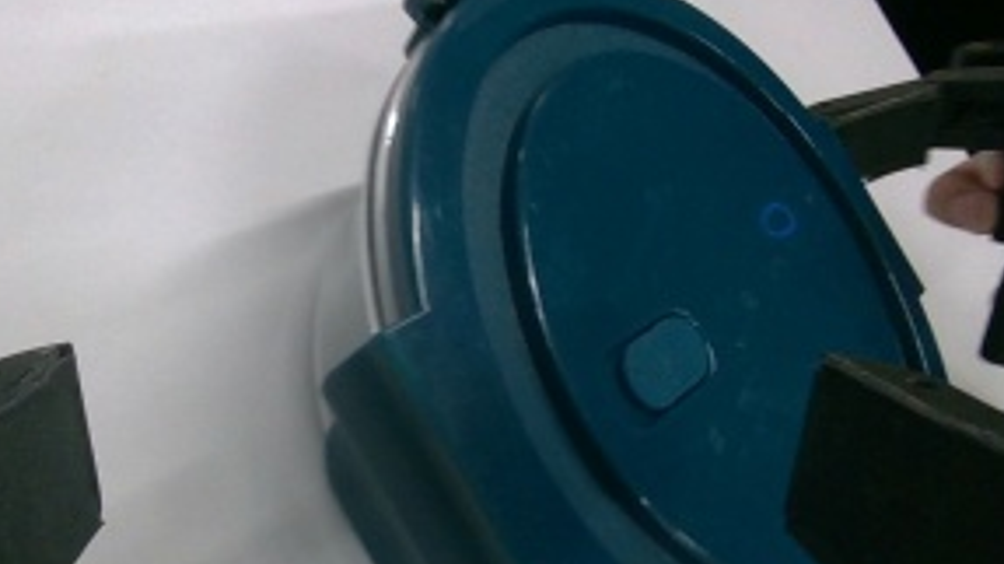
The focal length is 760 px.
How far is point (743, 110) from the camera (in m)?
0.163
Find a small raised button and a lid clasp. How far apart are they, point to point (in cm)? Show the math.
Small raised button: at (666, 359), depth ~ 12.2 cm
Lid clasp: at (421, 488), depth ~ 10.4 cm
Difference across the image ~ 4.4 cm
Depth difference = 12.2 - 10.4 = 1.8 cm
Distance = sqrt(difference across the image**2 + depth difference**2) = sqrt(4.4**2 + 1.8**2) = 4.8 cm
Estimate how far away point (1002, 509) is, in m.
0.065
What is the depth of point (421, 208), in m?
0.108
